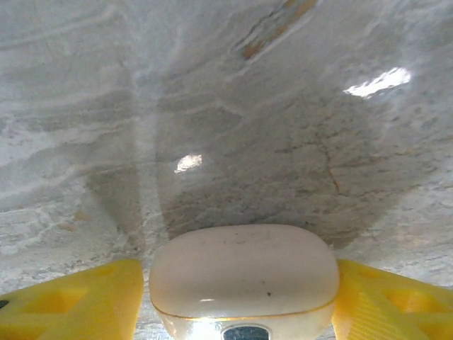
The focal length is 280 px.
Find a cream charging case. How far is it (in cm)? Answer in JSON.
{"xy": [260, 281], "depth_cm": 6.3}
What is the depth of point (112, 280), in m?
0.07
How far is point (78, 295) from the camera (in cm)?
6.8
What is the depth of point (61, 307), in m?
0.07
